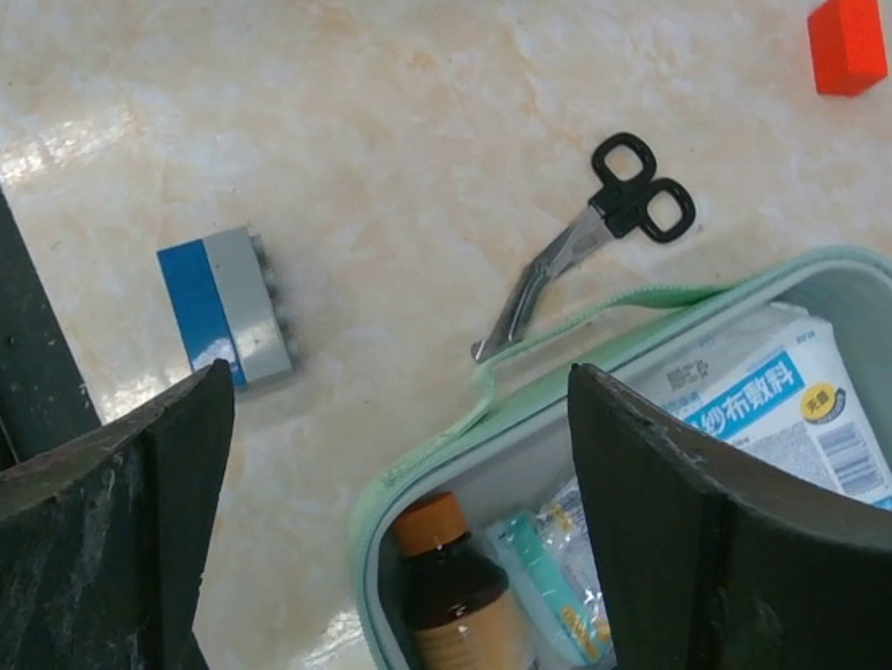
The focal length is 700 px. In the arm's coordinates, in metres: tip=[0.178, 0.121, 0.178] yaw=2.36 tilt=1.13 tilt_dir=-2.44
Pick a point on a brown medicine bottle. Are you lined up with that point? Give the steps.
Brown medicine bottle: pixel (462, 617)
Going straight down, the gripper lands at: (338, 426)
Error right in the picture ≈ 0.044 m
Error up in the picture ≈ -0.072 m
Picture right, in the arm's axes = (cos(yaw), sin(yaw)) = (cos(2.36), sin(2.36)) = (-0.710, 0.704)
Picture up, in the arm's axes = (-sin(yaw), cos(yaw)) = (-0.704, -0.710)
Move = error right · picture right + error up · picture up = 0.044 · (-0.710, 0.704) + (-0.072) · (-0.704, -0.710) = (0.019, 0.082) m
New position = tip + move = (0.178, 0.121) + (0.019, 0.082) = (0.197, 0.203) m
Length of the move = √(0.019² + 0.082²) = 0.084 m
Lined up (within 0.02 m)? 0.084 ≥ 0.02, so no
